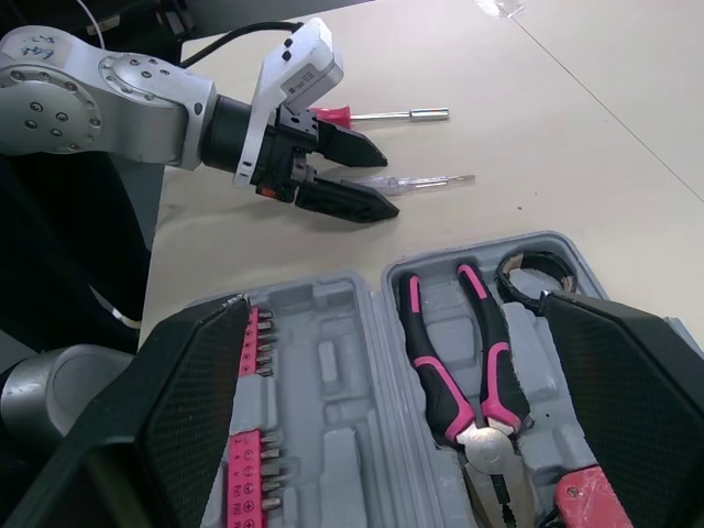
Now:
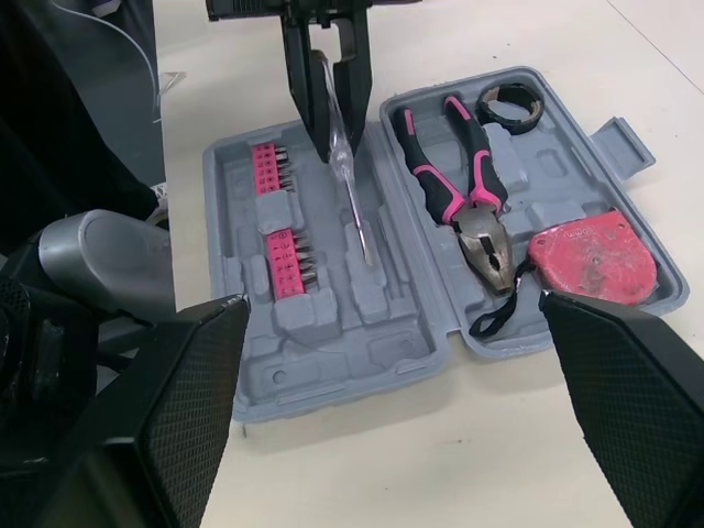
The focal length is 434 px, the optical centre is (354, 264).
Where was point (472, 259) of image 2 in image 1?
[480, 506]
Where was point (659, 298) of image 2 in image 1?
out of view
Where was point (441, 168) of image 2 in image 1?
[448, 358]
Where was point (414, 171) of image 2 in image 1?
[414, 362]
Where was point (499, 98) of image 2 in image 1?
[524, 266]
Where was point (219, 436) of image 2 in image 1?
on the gripper
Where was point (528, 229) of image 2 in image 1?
[556, 462]
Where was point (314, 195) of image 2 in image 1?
[295, 380]
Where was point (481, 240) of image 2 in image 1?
[492, 478]
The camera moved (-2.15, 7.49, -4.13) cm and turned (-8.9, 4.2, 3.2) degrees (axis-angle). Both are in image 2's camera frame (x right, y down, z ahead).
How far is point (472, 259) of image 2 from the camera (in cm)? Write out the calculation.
In image 1: (480, 506)
Lens distortion: small
Without the rotation = (480, 506) rotated by (8.9, -4.2, -3.2) degrees = (449, 415)
Disparity in y = 415 − 259 = 156 px
Pixels from centre = 415 − 264 = 151 px
Depth = (focal length × move down − pixels from centre × move ahead) ÷ disparity = (434 × 7.49 − 151 × (-4.13)) ÷ 156 = (3250.66 − (-623.63)) ÷ 156 = 3874.29 ÷ 156 = 24.8 cm
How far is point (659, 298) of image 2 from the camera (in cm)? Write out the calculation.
In image 1: out of view, so can't triangulate
Estimated depth ≈ 22.3 cm
